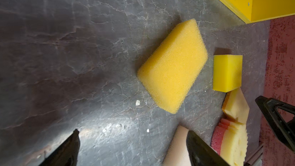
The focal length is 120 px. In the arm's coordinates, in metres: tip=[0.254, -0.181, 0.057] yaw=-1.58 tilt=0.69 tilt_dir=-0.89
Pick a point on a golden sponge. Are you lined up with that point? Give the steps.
Golden sponge: at (172, 66)
Spot straight below the gripper: (107, 115)
Offset right in the picture ≈ 0.075 m
Offset up in the picture ≈ 0.052 m
Picture right, in the arm's axes = (cos(yaw), sin(yaw)) = (cos(-1.58), sin(-1.58)) = (-0.009, -1.000)
Picture up, in the arm's axes = (-sin(yaw), cos(yaw)) = (1.000, -0.009)
Move = offset right × picture right + offset up × picture up = 0.075 × (-0.009, -1.000) + 0.052 × (1.000, -0.009) = (0.051, -0.075) m
Goal = tip + move = (0.254, -0.181) + (0.051, -0.075) = (0.305, -0.256) m
Distance to move = √(0.051² + (-0.075)²) = 0.091 m
Lined up (within 0.02 m)? 0.091 ≥ 0.02, so no
